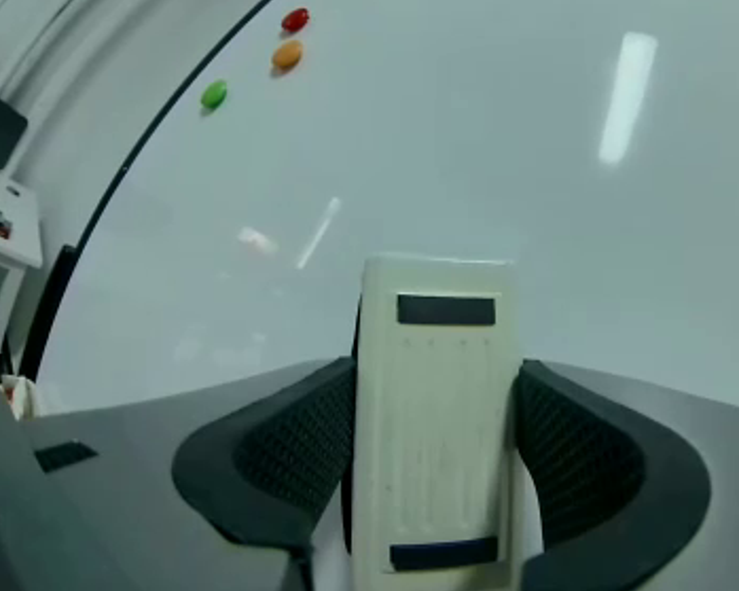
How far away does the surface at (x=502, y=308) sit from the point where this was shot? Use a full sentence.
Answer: The camera sees the surface at (x=502, y=308) at a depth of 9 cm.
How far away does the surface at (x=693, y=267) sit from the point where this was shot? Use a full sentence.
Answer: The camera sees the surface at (x=693, y=267) at a depth of 9 cm.
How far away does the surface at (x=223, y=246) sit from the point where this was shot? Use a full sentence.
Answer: The camera sees the surface at (x=223, y=246) at a depth of 20 cm.
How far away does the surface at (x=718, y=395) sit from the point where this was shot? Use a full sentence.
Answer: The camera sees the surface at (x=718, y=395) at a depth of 8 cm.
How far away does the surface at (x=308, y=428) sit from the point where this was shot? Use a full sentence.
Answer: The camera sees the surface at (x=308, y=428) at a depth of 9 cm.
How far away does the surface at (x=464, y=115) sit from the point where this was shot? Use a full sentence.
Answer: The camera sees the surface at (x=464, y=115) at a depth of 14 cm.
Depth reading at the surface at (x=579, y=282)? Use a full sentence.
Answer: The estimated depth of the surface at (x=579, y=282) from the camera is 11 cm.
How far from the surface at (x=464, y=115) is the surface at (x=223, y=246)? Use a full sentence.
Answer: The actual distance between the surface at (x=223, y=246) and the surface at (x=464, y=115) is close to 16 cm.
